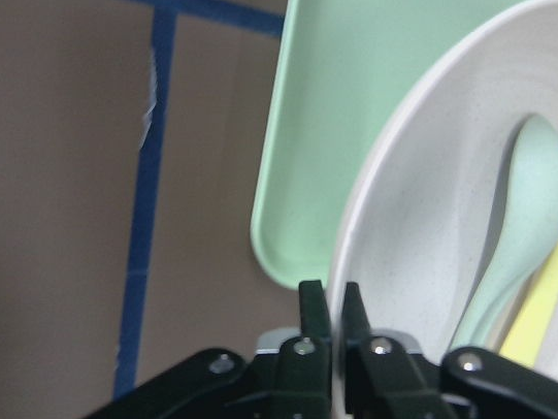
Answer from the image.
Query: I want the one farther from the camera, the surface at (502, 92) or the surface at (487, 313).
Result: the surface at (487, 313)
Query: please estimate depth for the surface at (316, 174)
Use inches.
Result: 9.9in
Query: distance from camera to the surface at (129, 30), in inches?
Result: 7.8in
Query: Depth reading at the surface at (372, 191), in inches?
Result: 5.3in
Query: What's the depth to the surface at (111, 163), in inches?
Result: 8.2in
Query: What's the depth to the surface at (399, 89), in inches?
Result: 10.4in
